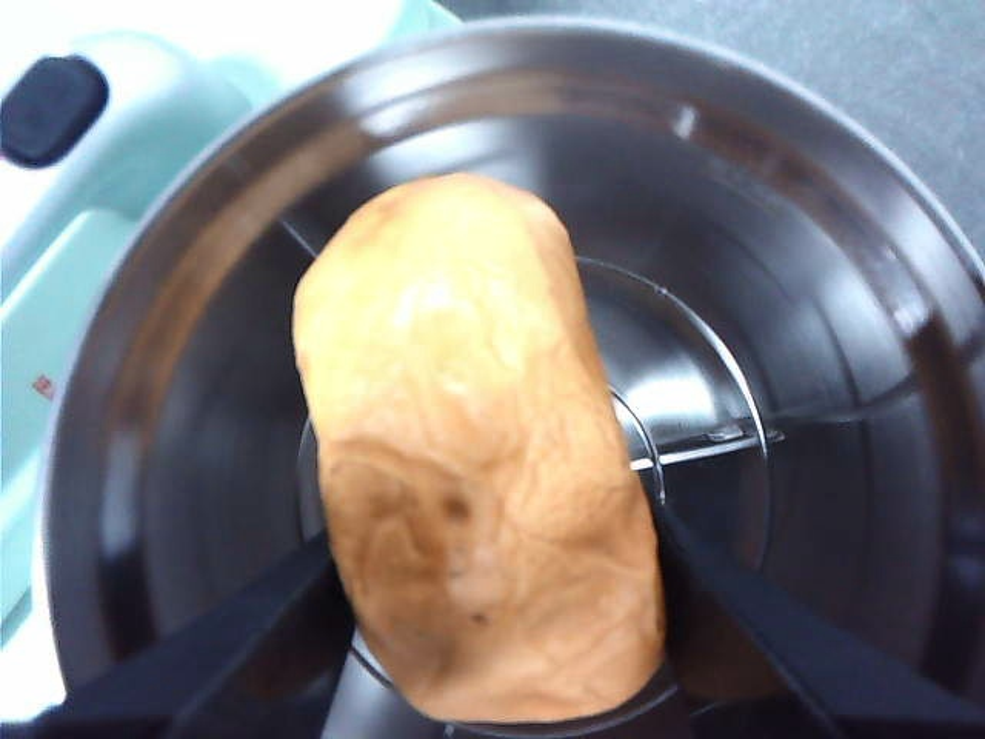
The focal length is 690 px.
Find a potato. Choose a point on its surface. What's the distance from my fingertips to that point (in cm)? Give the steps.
Where the fingertips would meet: at (510, 534), depth ≈ 12.3 cm
Potato: at (494, 538), depth ≈ 9.6 cm
Ahead = object depth − fingertip depth = 9.6 − 12.3 = -2.7 cm
Right of the fingertips ≈ -0.2 cm
Down from the fingertips ≈ -0.6 cm
Straight-line distance = √(ahead² + right² + down²) = √((-2.7)² + (-0.2)² + (-0.6)²) = 2.8 cm
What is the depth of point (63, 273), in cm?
15.1
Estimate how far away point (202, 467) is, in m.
0.132
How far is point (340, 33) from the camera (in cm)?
16.4
